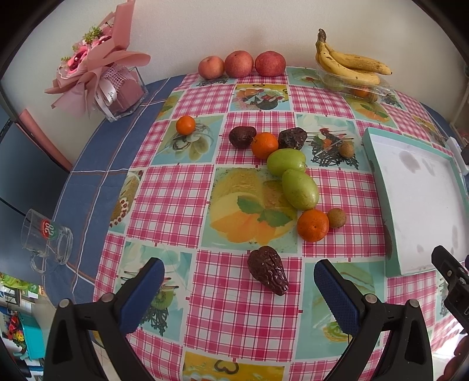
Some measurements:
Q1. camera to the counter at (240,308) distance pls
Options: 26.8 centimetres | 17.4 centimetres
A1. 17.4 centimetres

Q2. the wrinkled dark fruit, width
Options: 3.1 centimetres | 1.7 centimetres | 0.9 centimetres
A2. 3.1 centimetres

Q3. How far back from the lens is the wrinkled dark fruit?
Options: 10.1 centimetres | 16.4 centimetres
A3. 16.4 centimetres

